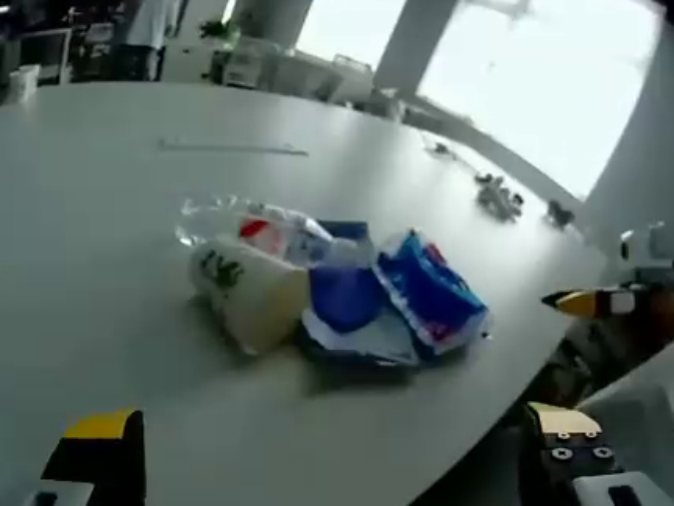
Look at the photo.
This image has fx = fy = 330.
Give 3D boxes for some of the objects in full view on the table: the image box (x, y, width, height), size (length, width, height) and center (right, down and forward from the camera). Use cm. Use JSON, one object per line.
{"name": "white paper cup", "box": [189, 237, 120, 118], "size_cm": [9.6, 4.6, 6.7], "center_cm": [-7.6, 3.3, 24.0]}

